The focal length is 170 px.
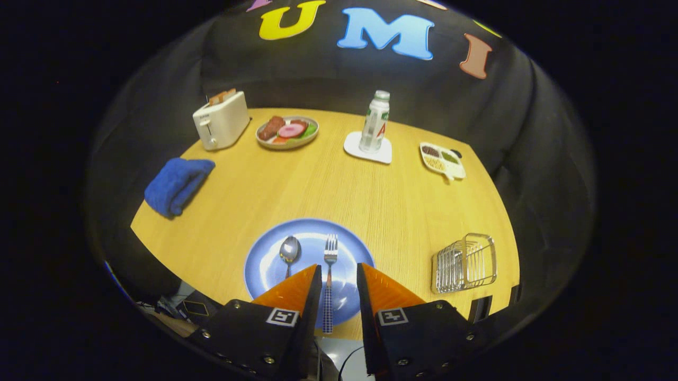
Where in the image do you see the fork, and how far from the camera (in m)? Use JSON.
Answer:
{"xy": [330, 260], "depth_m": 0.260}

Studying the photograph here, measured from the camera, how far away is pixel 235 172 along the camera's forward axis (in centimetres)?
40.6

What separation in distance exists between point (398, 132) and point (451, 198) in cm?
43.6

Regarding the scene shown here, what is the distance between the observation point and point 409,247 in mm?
291

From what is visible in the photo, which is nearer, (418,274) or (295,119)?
(418,274)

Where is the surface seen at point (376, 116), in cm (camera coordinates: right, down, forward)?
(8.7, -24.5, 40.5)

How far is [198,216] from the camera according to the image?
294 mm

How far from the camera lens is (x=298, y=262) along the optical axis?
0.252 metres

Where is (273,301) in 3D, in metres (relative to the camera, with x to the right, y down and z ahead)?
(-0.042, 0.071, 0.079)

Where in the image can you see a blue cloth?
(177, 184)

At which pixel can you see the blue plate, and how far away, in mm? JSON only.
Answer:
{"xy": [275, 264], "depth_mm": 242}

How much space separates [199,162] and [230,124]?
19.2cm

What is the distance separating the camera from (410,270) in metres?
0.258

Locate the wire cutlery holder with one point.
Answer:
(465, 263)

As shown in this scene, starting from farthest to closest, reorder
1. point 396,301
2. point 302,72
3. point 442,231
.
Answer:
point 302,72 → point 442,231 → point 396,301

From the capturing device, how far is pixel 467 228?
0.326 metres

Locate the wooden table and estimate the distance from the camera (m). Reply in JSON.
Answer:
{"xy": [328, 185], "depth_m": 0.392}

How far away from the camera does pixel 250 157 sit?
45.8 cm

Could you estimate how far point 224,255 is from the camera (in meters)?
0.244

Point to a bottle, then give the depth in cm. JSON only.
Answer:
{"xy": [375, 122], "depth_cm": 42.0}

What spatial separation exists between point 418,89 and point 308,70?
1.664ft

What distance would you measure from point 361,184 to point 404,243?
0.600ft

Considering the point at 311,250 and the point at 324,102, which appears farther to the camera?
the point at 324,102
